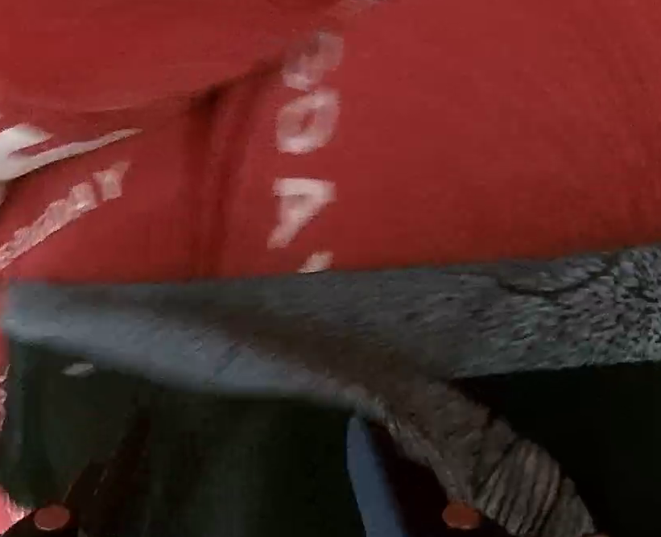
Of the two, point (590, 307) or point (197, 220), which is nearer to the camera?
point (590, 307)

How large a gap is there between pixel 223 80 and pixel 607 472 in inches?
9.11

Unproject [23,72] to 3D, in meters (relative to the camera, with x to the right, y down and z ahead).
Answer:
(-0.150, -0.103, 0.201)

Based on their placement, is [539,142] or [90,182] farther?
[90,182]

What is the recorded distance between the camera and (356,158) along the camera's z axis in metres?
0.189

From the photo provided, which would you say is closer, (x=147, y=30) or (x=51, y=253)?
(x=147, y=30)

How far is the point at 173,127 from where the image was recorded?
0.970 ft

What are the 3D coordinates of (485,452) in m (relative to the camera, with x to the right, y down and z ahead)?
(0.043, 0.049, 0.124)

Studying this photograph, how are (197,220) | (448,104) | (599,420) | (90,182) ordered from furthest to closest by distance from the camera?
1. (90,182)
2. (197,220)
3. (448,104)
4. (599,420)

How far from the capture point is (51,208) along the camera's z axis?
35.9 centimetres

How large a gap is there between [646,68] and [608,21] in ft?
0.068

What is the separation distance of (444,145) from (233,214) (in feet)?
0.392

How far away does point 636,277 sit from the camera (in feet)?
0.376

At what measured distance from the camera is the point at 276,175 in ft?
0.727

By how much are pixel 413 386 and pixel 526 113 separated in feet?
0.303

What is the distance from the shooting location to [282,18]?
0.204 m

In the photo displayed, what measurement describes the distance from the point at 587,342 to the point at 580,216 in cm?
3.7

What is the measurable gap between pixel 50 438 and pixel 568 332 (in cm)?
31.1

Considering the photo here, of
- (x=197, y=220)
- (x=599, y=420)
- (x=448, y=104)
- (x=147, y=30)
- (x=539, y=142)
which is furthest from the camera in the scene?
(x=197, y=220)

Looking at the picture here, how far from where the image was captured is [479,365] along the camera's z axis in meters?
0.136

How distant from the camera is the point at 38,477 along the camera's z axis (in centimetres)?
28.9

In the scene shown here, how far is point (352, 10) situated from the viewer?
0.197m

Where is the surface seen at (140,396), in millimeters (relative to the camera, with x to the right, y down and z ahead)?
(-92, 63, 225)
